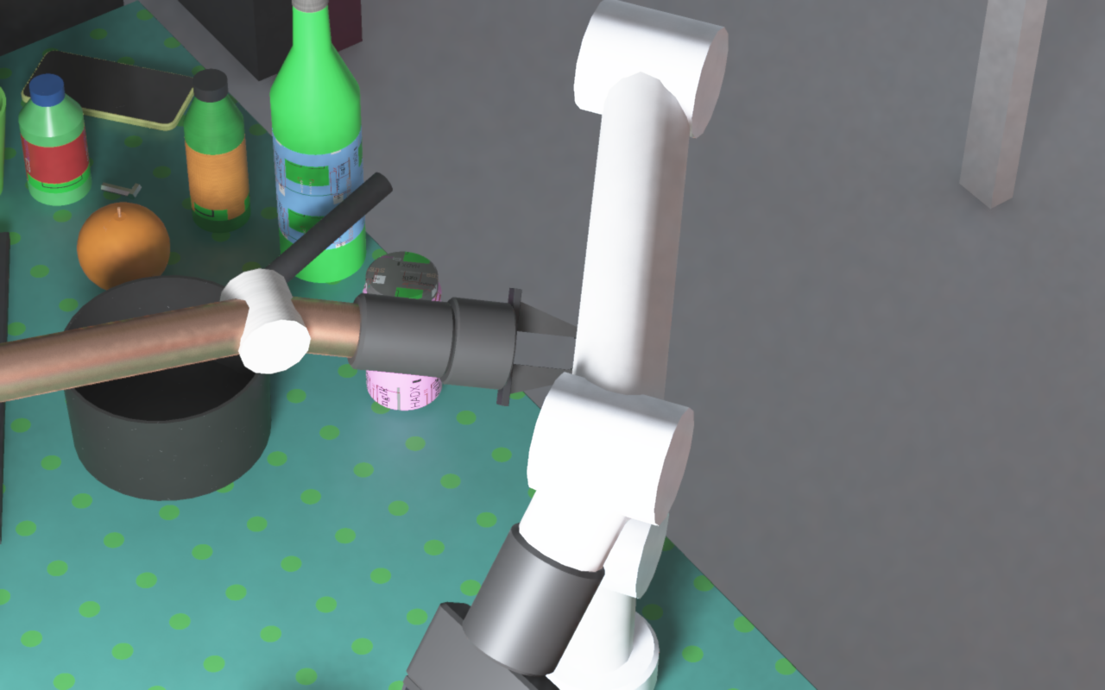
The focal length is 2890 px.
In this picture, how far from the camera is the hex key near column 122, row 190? Measured from the camera, the hex key near column 122, row 190 is 2.61 m away.
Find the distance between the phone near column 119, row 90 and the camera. From where the picture was taken, the phone near column 119, row 90 is about 2.70 m away.
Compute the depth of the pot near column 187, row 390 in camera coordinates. The distance from the camera to the pot near column 187, row 390 is 2.44 m.
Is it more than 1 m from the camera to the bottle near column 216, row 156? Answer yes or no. yes
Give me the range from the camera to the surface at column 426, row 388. Seen from the camera, the surface at column 426, row 388 lies at a depth of 2.41 m.
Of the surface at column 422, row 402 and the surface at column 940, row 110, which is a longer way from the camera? Of the two, the surface at column 422, row 402 and the surface at column 940, row 110, the farther is the surface at column 940, row 110.
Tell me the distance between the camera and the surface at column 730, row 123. From where the picture was taken, the surface at column 730, row 123 is about 4.09 m away.
